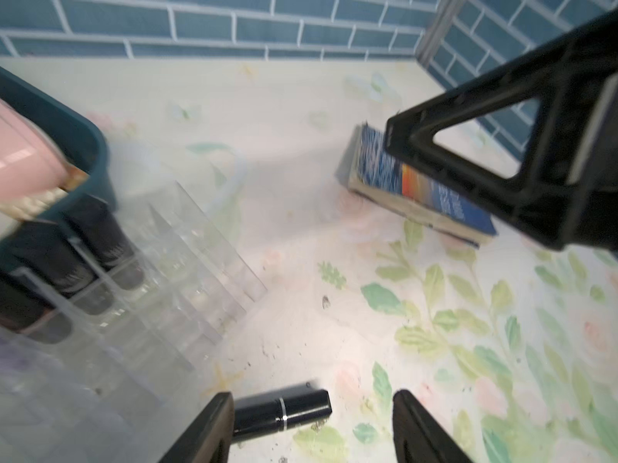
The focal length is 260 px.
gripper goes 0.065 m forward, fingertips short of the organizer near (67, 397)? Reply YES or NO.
NO
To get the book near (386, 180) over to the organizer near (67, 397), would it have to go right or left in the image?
Left
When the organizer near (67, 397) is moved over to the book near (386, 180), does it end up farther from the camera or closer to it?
Farther
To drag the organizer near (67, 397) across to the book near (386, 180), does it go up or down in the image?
Up
